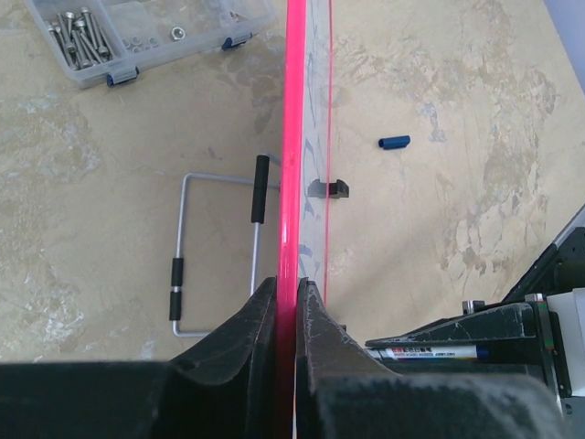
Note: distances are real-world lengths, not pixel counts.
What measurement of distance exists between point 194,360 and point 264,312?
0.110 feet

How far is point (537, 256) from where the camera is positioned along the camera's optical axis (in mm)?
573

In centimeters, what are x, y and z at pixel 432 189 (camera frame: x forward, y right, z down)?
(50.1, 18.2, -3.9)

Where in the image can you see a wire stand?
[177,273]

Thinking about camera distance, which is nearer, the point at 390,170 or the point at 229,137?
the point at 229,137

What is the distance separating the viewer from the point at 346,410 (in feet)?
0.101

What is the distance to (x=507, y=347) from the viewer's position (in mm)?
244

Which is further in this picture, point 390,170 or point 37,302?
point 390,170

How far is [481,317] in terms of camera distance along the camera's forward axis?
0.849ft

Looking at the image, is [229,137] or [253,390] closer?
[253,390]

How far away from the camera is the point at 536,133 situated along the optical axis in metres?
0.595

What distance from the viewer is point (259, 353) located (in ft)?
0.266

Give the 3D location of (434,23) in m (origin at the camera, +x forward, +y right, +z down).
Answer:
(0.527, 0.195, -0.268)

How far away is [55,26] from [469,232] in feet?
1.674

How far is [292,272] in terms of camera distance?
116 millimetres

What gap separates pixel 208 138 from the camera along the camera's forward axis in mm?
391

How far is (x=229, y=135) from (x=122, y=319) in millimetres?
199

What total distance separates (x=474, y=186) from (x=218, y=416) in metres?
0.555
